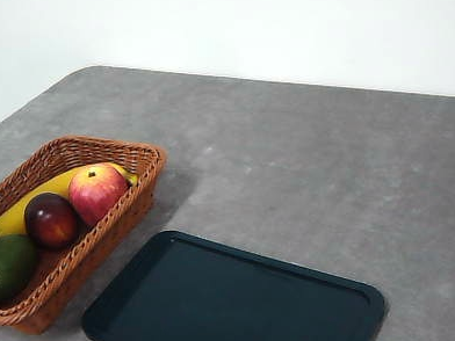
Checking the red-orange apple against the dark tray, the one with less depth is the dark tray.
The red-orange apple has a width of 2.6 inches.
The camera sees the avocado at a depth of 22.0 inches.
